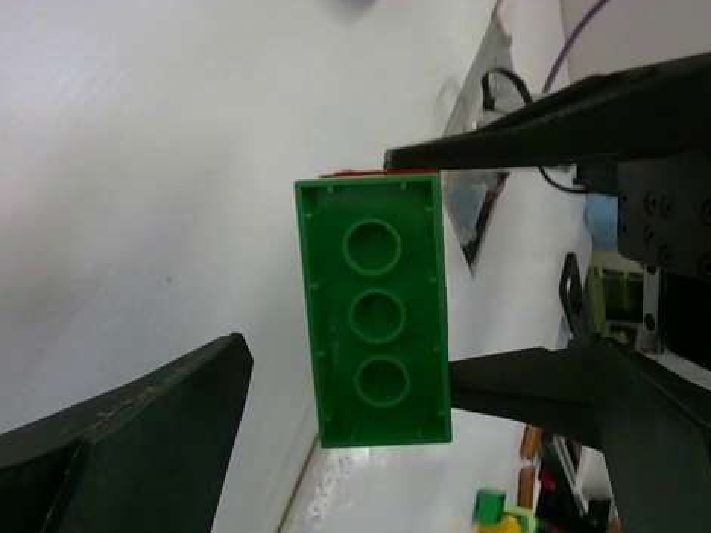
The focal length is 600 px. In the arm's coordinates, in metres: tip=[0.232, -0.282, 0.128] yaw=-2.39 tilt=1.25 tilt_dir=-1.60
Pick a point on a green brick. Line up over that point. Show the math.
Green brick: at (369, 230)
Going straight down, the gripper lands at: (81, 311)
Error right in the picture ≈ -0.014 m (as if seen from straight overhead; perspective puts the point's pixel right of the landing spot)
Error up in the picture ≈ 0.031 m
Picture right, in the arm's axes = (cos(yaw), sin(yaw)) = (cos(-2.39), sin(-2.39)) = (-0.731, -0.683)
Picture up, in the arm's axes = (-sin(yaw), cos(yaw)) = (0.683, -0.731)
Move = error right * picture right + error up * picture up = -0.014 * (-0.731, -0.683) + 0.031 * (0.683, -0.731) = (0.031, -0.013) m
Target = tip + move = (0.232, -0.282) + (0.031, -0.013) = (0.263, -0.295) m
Length of the move = sqrt(0.031^2 + (-0.013)^2) = 0.034 m
Already lined up (within 0.02 m)? 0.034 >= 0.02, so no
